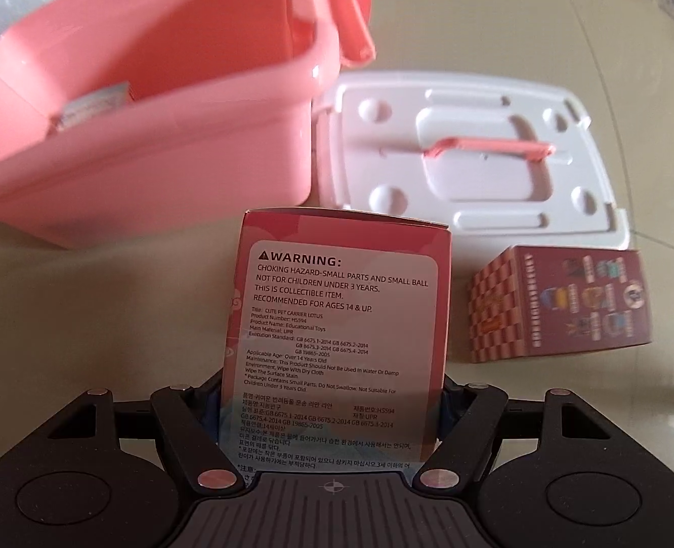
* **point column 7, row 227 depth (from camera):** 29 centimeters
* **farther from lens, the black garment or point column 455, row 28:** No black garment in this image
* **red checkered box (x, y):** column 557, row 310
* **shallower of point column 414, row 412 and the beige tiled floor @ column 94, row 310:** Point column 414, row 412
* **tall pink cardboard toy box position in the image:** column 342, row 331
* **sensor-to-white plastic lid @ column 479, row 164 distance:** 29 centimeters
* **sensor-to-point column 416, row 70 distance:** 33 centimeters
